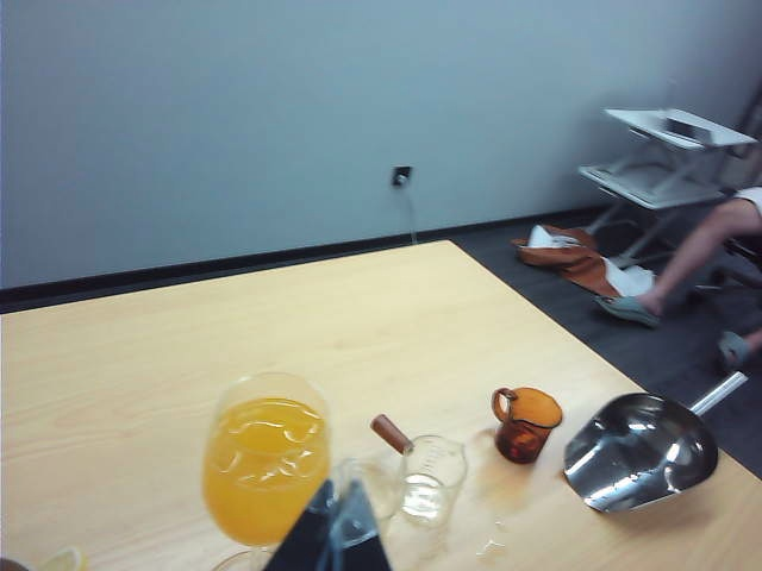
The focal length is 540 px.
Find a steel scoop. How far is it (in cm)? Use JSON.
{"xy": [637, 450], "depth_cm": 60.2}
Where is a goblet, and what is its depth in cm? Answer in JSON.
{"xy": [264, 470], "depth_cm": 29.7}
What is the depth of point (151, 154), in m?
1.76
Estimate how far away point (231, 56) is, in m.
1.72
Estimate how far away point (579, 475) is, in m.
0.57
